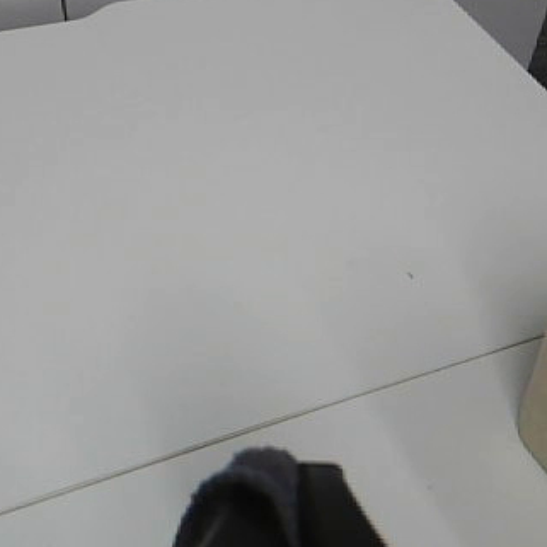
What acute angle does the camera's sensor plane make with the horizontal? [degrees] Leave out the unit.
44
